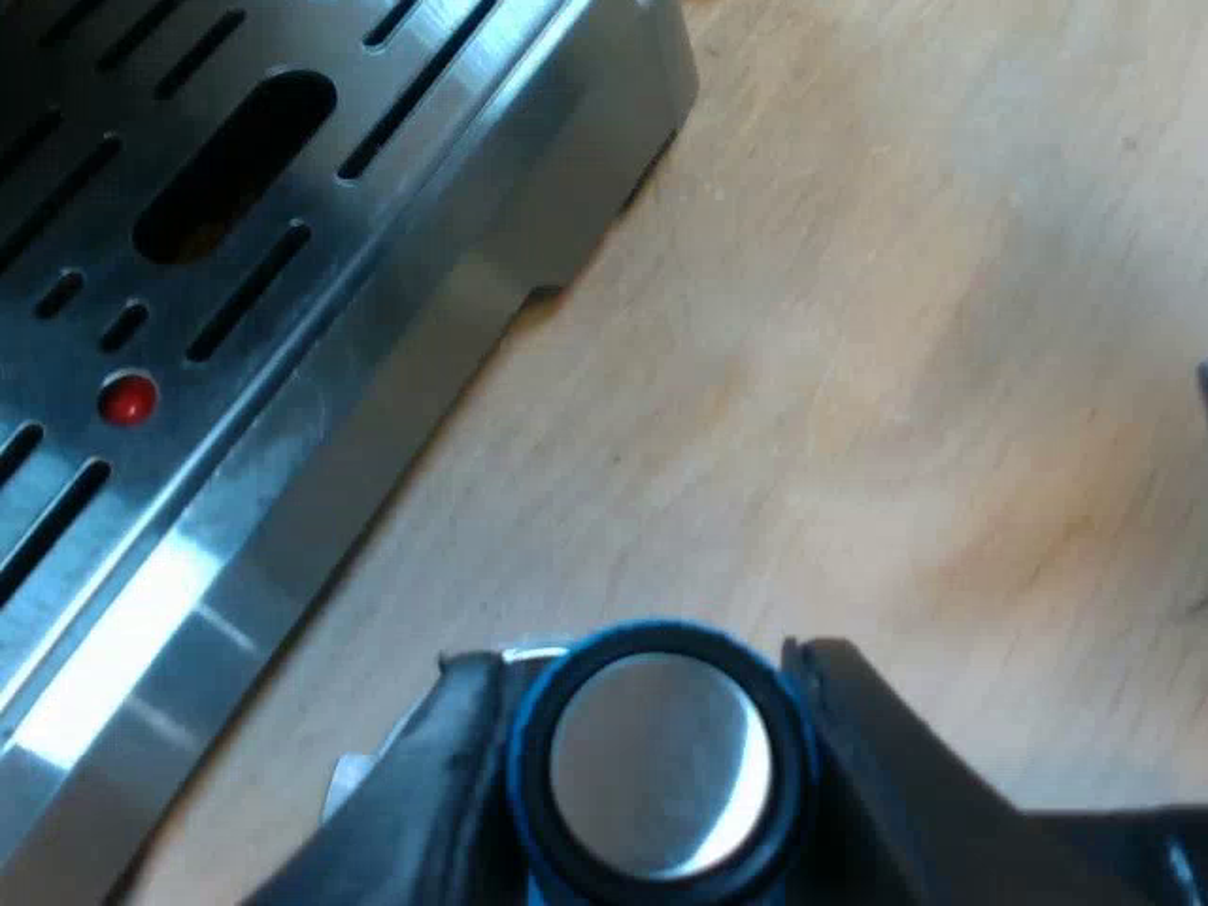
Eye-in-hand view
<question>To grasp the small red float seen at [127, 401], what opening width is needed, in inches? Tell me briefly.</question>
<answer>Close to 0.4in.</answer>
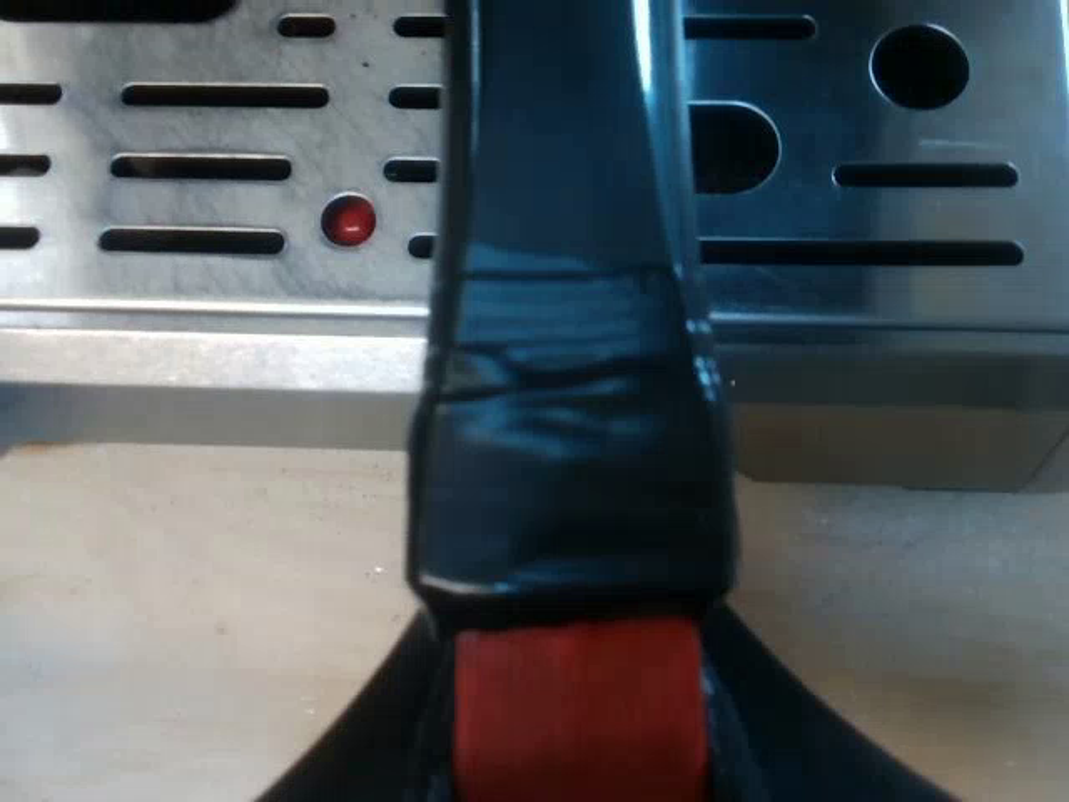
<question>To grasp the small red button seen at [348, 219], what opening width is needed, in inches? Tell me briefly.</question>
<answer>Close to 0.4in.</answer>
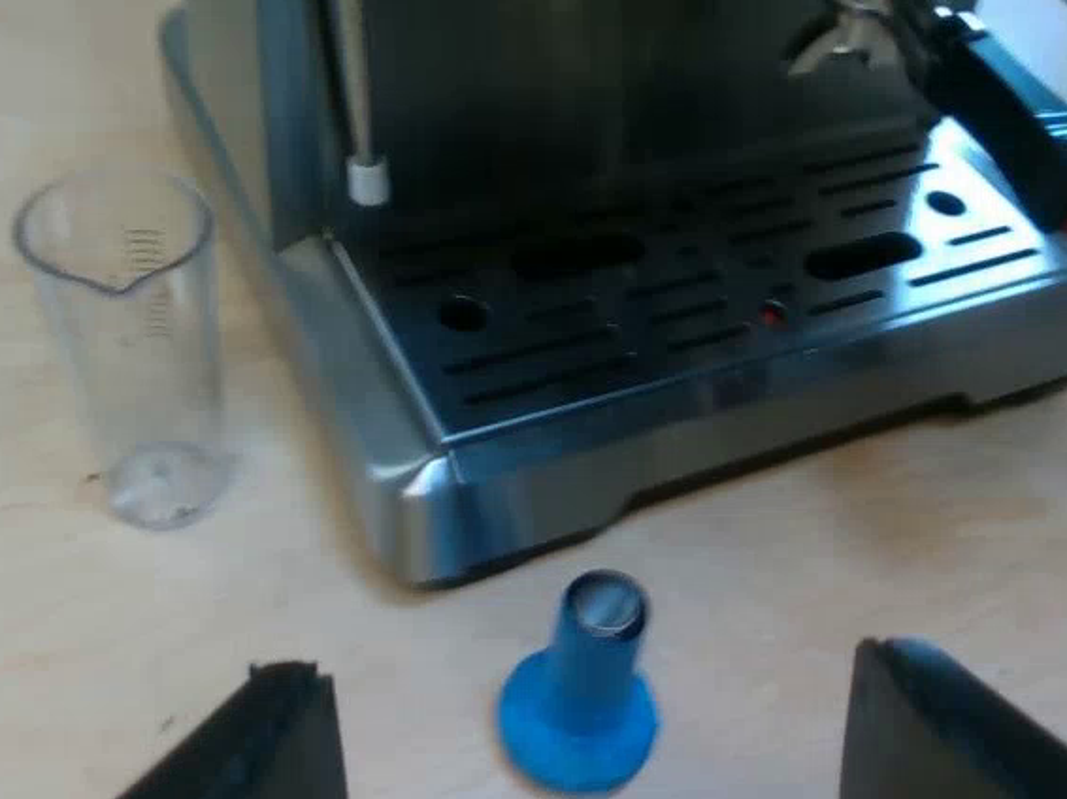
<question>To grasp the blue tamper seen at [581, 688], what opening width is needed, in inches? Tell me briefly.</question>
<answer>Close to 1.8in.</answer>
